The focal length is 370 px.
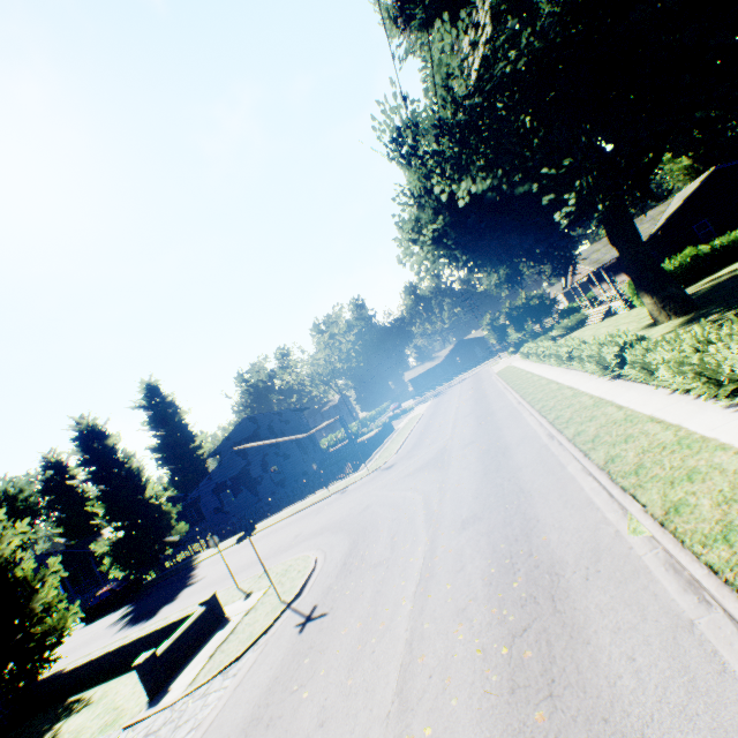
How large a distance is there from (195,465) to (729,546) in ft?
207

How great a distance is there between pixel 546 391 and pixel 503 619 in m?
14.9

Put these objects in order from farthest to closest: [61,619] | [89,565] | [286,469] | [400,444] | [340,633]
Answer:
[89,565]
[286,469]
[400,444]
[61,619]
[340,633]

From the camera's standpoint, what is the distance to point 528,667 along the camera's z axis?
470 centimetres

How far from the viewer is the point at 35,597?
15414mm

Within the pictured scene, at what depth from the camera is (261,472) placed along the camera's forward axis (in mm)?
35375

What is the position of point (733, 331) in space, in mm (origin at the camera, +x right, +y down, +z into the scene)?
(7858, -807, 7945)

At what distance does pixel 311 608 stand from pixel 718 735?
848cm

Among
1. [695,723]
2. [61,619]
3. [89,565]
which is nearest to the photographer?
[695,723]

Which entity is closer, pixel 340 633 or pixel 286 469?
pixel 340 633

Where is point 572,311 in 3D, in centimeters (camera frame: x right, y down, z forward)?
(2801, -786, 5078)

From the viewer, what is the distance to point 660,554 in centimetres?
530

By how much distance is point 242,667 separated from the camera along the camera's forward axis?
8641 millimetres

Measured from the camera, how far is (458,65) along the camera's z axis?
14.1 metres

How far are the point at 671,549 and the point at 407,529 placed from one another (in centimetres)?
726

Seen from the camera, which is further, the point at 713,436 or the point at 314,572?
the point at 314,572

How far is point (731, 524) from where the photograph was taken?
4.97 metres

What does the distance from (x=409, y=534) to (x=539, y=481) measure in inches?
155

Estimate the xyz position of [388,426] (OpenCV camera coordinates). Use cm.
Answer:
(207, 620, 4006)

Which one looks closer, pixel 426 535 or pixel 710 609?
pixel 710 609

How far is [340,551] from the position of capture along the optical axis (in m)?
12.6

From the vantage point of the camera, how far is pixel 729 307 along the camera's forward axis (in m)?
15.6

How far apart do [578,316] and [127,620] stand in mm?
44726
